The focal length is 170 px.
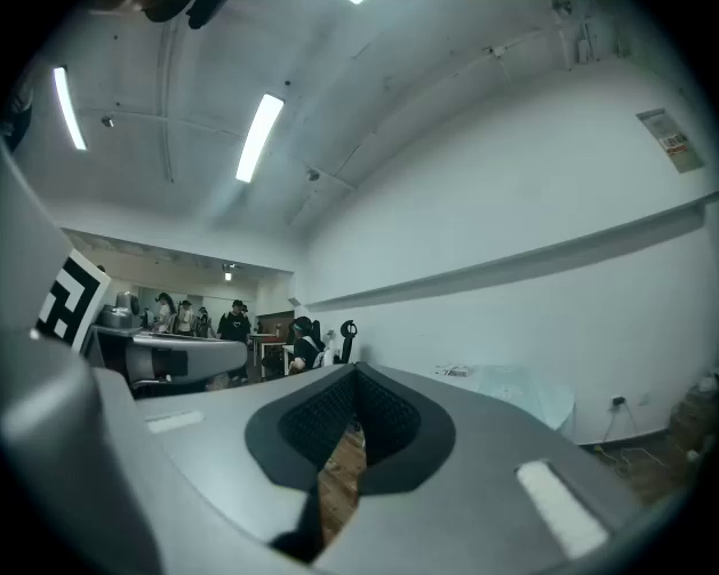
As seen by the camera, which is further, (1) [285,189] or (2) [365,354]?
(1) [285,189]

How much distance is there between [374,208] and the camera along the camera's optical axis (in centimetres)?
207.4

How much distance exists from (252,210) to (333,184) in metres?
1.809

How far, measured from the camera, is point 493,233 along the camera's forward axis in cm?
104.4

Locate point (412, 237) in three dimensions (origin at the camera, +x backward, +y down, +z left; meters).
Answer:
(-1.606, -0.490, -0.514)

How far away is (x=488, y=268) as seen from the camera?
1.191 metres

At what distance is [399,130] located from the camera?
1.516 meters

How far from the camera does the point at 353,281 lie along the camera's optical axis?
7.287 ft

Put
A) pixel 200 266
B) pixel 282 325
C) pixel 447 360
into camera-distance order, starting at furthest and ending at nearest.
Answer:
pixel 200 266 → pixel 282 325 → pixel 447 360

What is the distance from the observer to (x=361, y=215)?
2.256 metres

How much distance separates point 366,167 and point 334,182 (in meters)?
0.545

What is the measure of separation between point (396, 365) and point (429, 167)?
210.8 centimetres

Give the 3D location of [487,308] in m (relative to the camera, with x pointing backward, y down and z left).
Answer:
(-1.162, 0.164, -0.993)

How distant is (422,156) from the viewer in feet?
5.126

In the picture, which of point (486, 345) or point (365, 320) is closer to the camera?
point (486, 345)

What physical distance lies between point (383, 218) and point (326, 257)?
4.252 feet

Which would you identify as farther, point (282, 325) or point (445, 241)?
point (282, 325)

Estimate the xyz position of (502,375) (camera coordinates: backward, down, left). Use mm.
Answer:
(-805, 536, -860)

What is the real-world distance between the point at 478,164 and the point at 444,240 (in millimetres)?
762

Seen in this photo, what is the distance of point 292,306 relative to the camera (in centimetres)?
399.8

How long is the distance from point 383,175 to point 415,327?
1915 millimetres

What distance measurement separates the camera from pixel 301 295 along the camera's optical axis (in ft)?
11.113

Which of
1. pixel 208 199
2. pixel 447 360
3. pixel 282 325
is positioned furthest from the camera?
pixel 282 325
